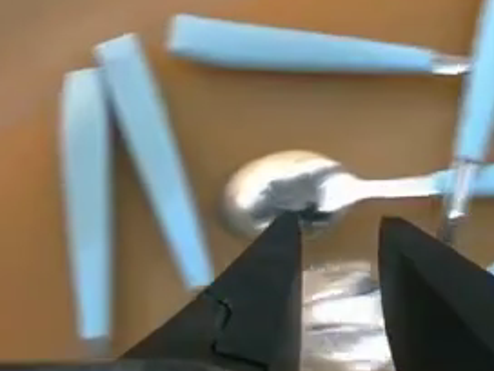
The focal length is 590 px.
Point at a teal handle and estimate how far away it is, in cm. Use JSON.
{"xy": [220, 42], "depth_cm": 19.9}
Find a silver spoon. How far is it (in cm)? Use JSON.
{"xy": [293, 180], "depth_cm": 18.9}
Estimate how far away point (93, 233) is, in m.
0.186
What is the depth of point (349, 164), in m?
0.196
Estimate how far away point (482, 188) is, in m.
0.186
